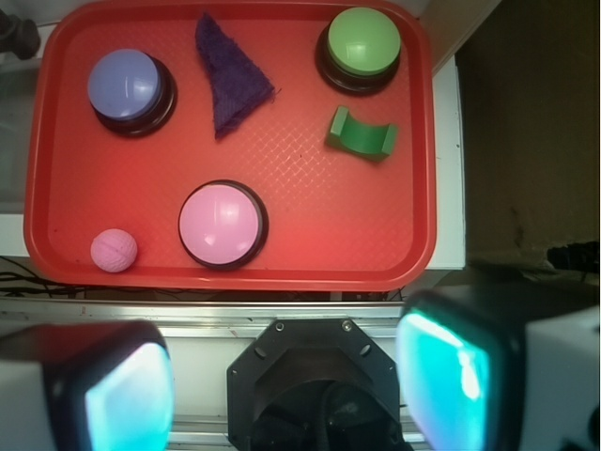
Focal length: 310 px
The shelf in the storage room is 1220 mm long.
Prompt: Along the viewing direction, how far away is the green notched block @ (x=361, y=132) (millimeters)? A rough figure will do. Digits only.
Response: 295

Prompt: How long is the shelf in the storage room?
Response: 1220 mm

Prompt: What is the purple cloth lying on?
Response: The red tray

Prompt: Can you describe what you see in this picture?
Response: I see a red tray holding three domed buttons, a dark purple cloth, a green curved block and a small pink ball, with my gripper at the bottom of the view.

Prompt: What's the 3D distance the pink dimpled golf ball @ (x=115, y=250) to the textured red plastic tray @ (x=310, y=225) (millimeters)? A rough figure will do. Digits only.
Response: 181

